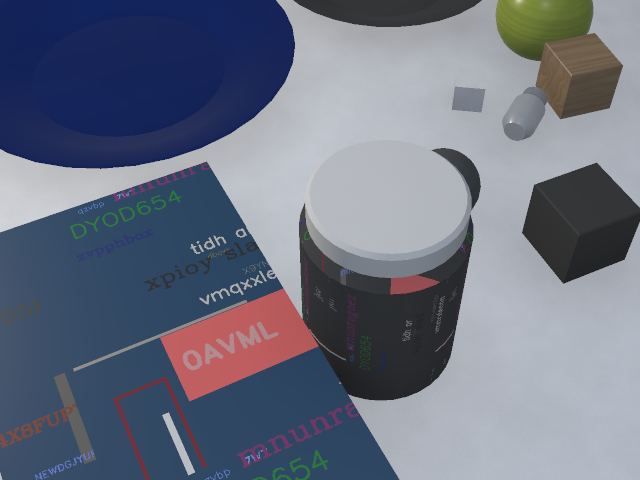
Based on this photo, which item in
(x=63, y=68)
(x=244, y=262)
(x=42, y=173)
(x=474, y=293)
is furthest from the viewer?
(x=63, y=68)

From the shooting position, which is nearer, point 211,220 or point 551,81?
point 211,220

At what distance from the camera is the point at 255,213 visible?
0.51 m

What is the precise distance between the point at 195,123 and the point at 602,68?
258mm

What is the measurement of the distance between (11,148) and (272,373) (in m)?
0.23

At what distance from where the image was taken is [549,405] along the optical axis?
428 millimetres

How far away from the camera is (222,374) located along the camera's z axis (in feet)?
1.31

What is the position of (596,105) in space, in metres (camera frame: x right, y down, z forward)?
(0.180, -0.088, 0.566)

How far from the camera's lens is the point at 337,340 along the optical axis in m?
0.40

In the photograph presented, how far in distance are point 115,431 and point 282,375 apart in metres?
0.08

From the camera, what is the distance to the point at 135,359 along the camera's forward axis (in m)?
0.41

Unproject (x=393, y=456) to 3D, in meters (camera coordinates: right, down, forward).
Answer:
(0.035, 0.102, 0.410)

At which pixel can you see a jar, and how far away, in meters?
(385,264), 0.349 meters

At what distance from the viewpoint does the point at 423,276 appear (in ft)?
1.18

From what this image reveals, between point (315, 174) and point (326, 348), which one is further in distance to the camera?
point (326, 348)

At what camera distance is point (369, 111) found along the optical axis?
1.878ft

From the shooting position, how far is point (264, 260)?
0.44 meters

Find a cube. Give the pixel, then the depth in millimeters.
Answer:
[581,222], 451 millimeters

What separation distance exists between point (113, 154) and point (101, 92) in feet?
0.25
